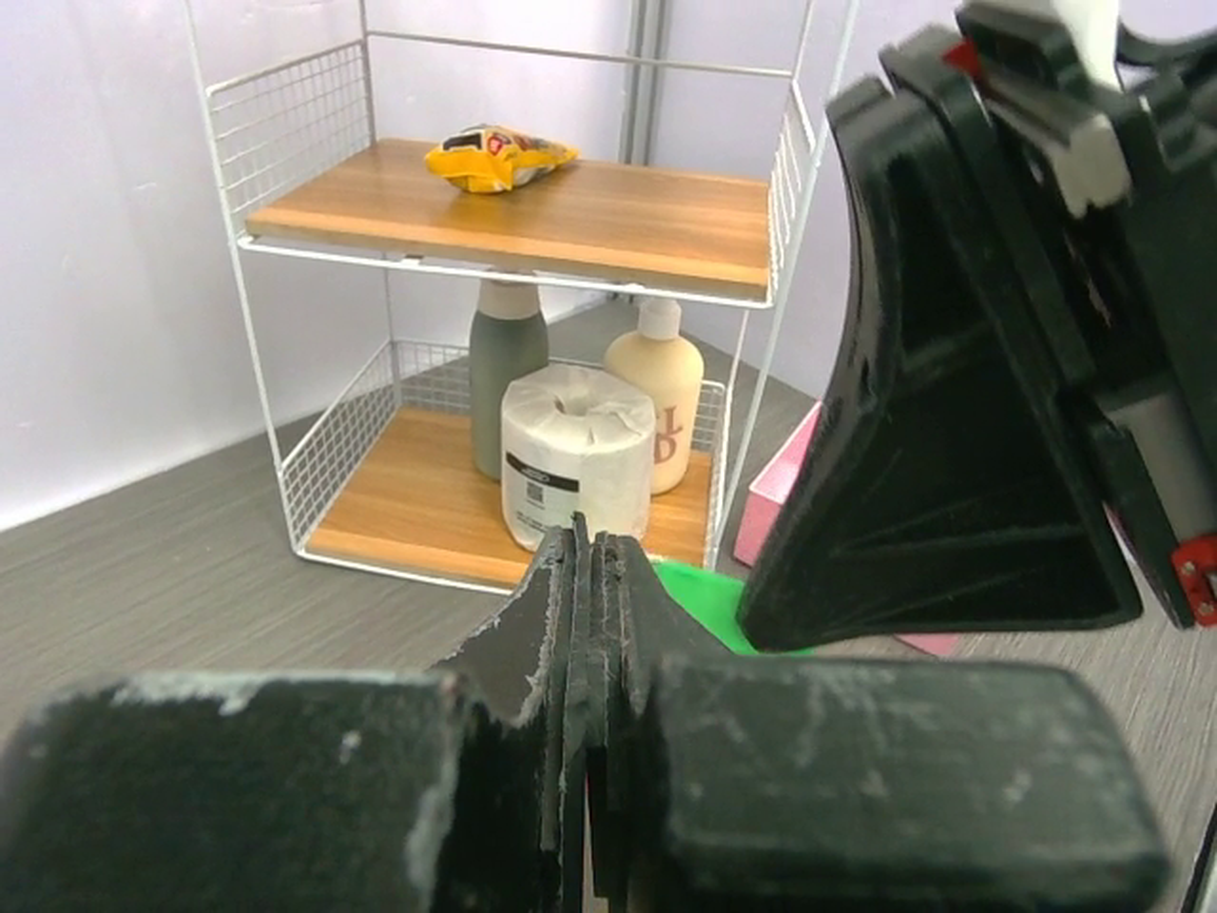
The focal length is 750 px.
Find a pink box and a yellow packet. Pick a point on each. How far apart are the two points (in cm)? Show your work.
Pink box: at (774, 476), depth ≈ 58.9 cm
Yellow packet: at (483, 160), depth ≈ 44.2 cm
Offset across the image ≈ 28.0 cm
Depth offset = 58.9 − 44.2 = 14.7 cm
Straight-line distance = √(offset across the image² + depth offset²) = √(28.0² + 14.7²) = 31.6 cm
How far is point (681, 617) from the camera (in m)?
0.10
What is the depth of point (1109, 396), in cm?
10.9
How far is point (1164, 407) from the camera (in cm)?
10.5
